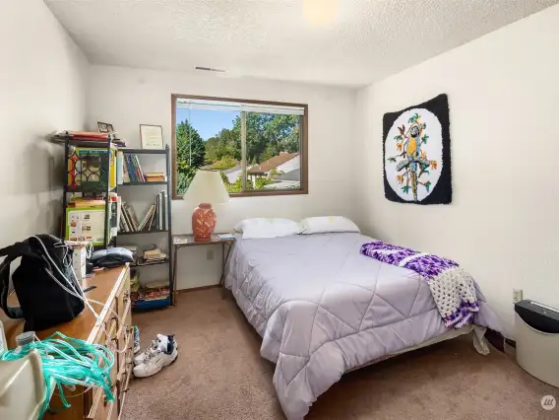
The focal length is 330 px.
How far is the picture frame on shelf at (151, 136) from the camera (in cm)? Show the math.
Edge pixels: (151, 124), (151, 149)
True span: about 25.1 cm
Span in the image = 149 - 124 = 25 px
Distance from the camera = focal length * true span / span in the image = 330 * 25.1 / 25 = 331.3 cm
